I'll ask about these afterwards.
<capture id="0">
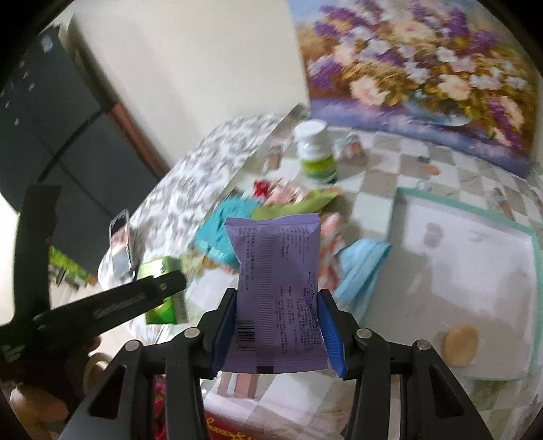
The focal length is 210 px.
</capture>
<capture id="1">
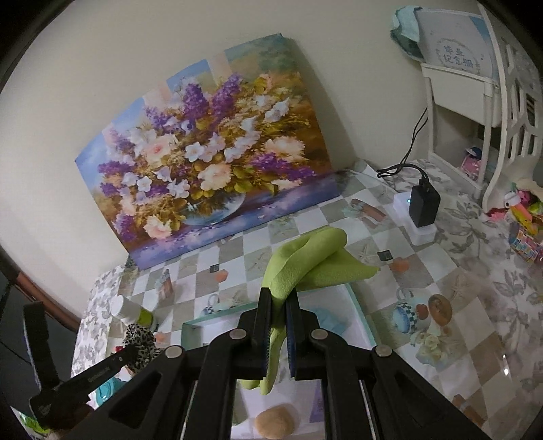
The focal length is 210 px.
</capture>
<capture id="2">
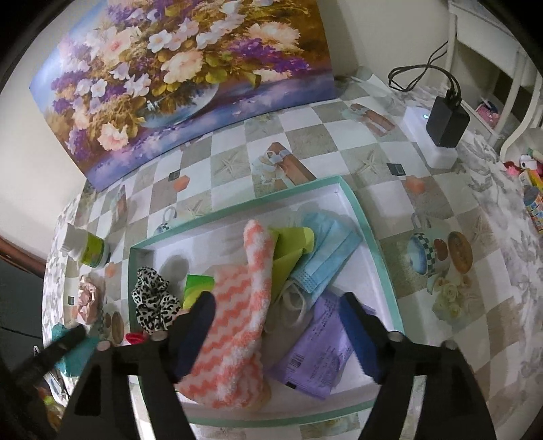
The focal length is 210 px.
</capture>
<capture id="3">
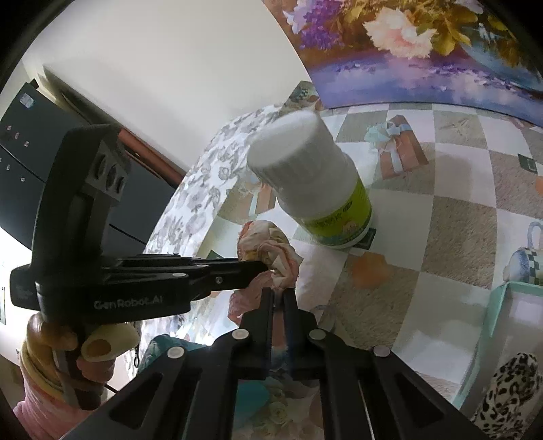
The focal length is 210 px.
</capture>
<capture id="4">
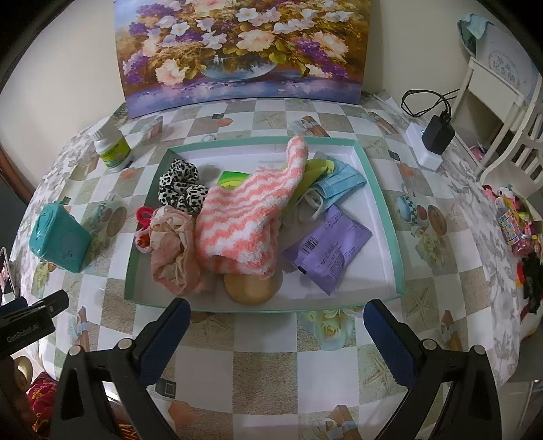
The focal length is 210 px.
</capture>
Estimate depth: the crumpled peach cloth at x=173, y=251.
~170 mm

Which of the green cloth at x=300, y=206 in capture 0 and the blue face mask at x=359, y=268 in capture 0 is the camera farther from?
The green cloth

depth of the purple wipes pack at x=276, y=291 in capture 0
~115 mm

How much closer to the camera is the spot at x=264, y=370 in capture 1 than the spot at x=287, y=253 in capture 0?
61 mm

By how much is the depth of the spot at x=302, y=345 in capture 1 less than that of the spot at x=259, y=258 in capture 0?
49 mm

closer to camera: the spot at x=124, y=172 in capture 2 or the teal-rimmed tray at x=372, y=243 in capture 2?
The teal-rimmed tray at x=372, y=243 in capture 2

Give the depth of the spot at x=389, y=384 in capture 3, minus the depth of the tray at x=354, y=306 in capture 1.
-225 mm

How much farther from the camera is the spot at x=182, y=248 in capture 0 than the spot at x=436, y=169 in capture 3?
222 mm

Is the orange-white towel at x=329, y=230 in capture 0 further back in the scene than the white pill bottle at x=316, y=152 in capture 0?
No

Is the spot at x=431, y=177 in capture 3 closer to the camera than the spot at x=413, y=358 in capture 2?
No

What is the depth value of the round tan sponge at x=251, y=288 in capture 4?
~204 mm

